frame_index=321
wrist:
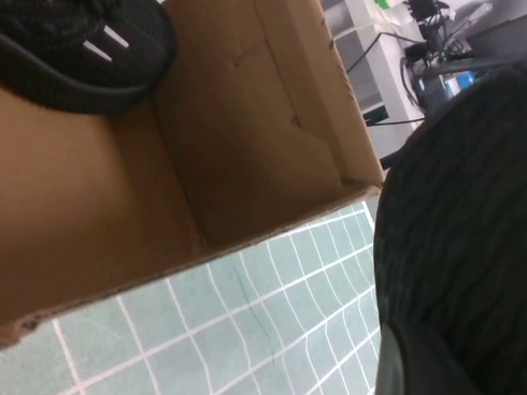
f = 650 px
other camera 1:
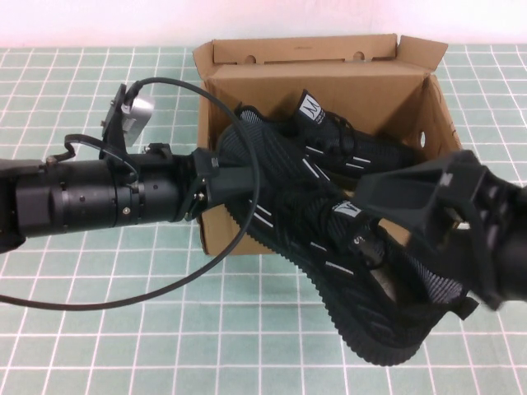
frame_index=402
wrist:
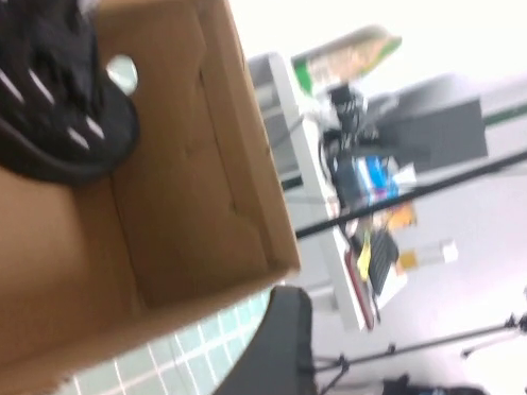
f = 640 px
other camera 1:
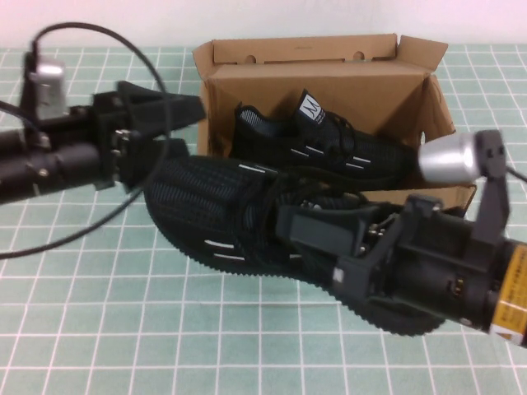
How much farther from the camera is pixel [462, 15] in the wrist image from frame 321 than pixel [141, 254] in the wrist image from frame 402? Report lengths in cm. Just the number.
113.7
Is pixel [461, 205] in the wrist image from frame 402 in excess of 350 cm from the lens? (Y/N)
N
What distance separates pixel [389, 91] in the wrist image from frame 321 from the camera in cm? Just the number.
109.1
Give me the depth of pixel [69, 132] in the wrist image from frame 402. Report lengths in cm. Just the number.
33.6
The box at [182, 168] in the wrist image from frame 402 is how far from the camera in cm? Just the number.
43.3
